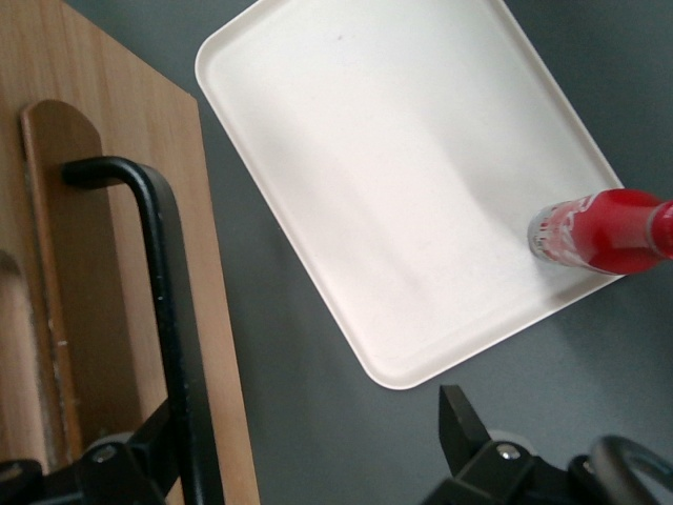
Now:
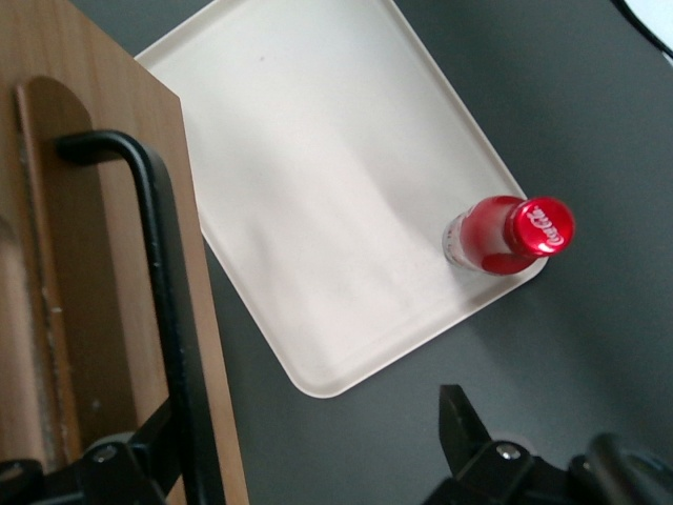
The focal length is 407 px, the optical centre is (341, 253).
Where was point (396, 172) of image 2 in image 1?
[481, 159]
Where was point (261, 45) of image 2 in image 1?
[339, 23]
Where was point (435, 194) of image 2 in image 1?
[523, 183]
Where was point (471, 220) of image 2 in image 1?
[591, 215]
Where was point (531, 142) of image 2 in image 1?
[632, 128]
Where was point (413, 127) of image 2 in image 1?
[501, 112]
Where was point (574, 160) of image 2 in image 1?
out of view
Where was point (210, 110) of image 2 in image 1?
[285, 92]
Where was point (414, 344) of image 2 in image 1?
[494, 339]
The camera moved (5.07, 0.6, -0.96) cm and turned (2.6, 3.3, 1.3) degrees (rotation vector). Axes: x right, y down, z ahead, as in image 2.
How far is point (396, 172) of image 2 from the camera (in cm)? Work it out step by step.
In image 1: (481, 159)
Lens distortion: small
Corrected for the turn = (481, 159) rotated by (-2.6, -3.3, -1.3) degrees = (452, 177)
Shift in x = 452 − 396 = 56 px
Pixels from centre = 452 − 341 = 111 px
Depth = (focal length × move right − pixels from centre × move ahead) / shift = (407 × 5.07 − 111 × (-0.96)) / 56 = (2063.49 − (-106.56)) / 56 = 2170.05 / 56 = 38.8 cm
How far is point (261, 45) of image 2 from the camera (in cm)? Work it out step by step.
In image 1: (339, 23)
Lens distortion: small
Corrected for the turn = (339, 23) rotated by (-2.6, -3.3, -1.3) degrees = (311, 47)
Shift in x = 311 − 261 = 50 px
Pixels from centre = 311 − 341 = -30 px
Depth = (focal length × move right − pixels from centre × move ahead) / shift = (407 × 5.07 − (-30) × (-0.96)) / 50 = (2063.49 − 28.8) / 50 = 2034.69 / 50 = 40.7 cm
